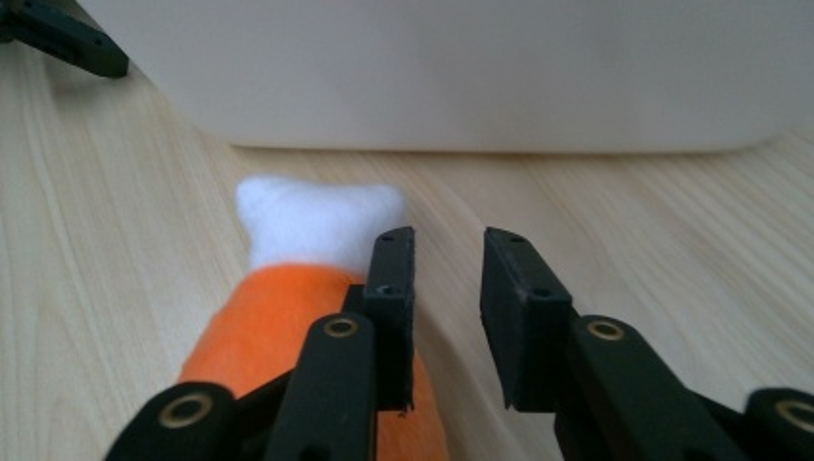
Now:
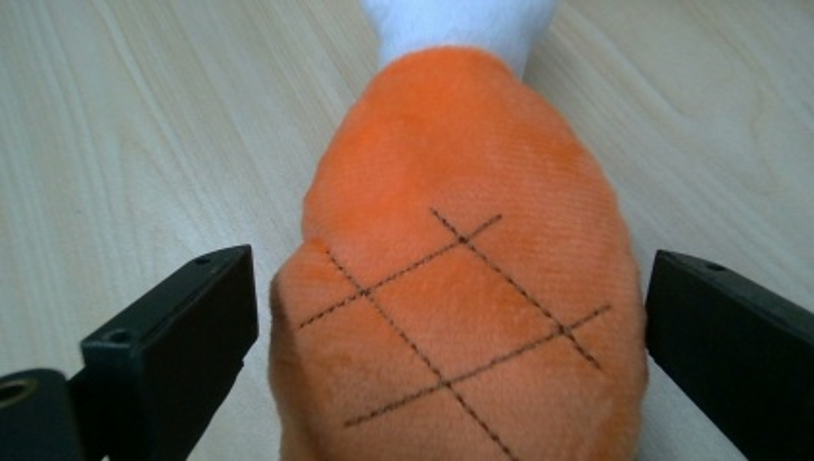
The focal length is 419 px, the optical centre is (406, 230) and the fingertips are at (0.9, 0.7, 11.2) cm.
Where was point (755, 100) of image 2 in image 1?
[594, 271]
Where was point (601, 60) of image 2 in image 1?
[466, 232]
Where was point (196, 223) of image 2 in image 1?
[97, 394]
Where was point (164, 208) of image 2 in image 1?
[69, 377]
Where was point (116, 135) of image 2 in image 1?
[36, 303]
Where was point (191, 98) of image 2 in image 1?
[109, 267]
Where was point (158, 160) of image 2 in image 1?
[71, 328]
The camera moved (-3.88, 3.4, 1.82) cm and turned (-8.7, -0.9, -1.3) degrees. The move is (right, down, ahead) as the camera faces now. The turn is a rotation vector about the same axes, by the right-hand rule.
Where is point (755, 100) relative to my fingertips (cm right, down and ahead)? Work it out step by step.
Match in image 1: (594, 271)
Lens distortion: small
Corrected for the turn = (594, 271) rotated by (8.7, 0.9, 1.3) degrees = (601, 212)
Shift in x = 601 - 755 = -154 px
Pixels from centre = 601 - 406 = 195 px
Depth = (focal length * move right - pixels from centre * move ahead) / shift = (419 * (-3.88) - 195 * 1.82) / (-154) = (-1625.72 - 354.9) / (-154) = -1980.62 / (-154) = 12.9 cm
Right of the camera ≈ 10.9 cm
Down from the camera ≈ -4.0 cm
Offset = (right, down, depth) - fingertips = (10.9, -4.0, 12.9) - (0.9, 0.7, 11.2) = (10.0, -4.7, 1.7) cm
Between the fingers? no
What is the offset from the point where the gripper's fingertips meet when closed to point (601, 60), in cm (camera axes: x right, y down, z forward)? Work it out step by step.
Match in image 1: (466, 232)
Lens distortion: small
Corrected for the turn = (466, 232) rotated by (8.7, 0.9, 1.3) degrees = (474, 169)
Shift in x = 474 - 601 = -127 px
Pixels from centre = 474 - 406 = 68 px
Depth = (focal length * move right - pixels from centre * move ahead) / shift = (419 * (-3.88) - 68 * 1.82) / (-127) = (-1625.72 - 123.76) / (-127) = -1749.48 / (-127) = 13.8 cm
Right of the camera = (x - centre x) * depth / focal length = (601 - 406) * 13.8 / 419 = 6.4 cm
Down from the camera = (y - centre y) * depth / focal length = (60 - 230) * 13.8 / 419 = -5.6 cm
Offset = (right, down, depth) - fingertips = (6.4, -5.6, 13.8) - (0.9, 0.7, 11.2) = (5.5, -6.3, 2.6) cm
Between the fingers? no
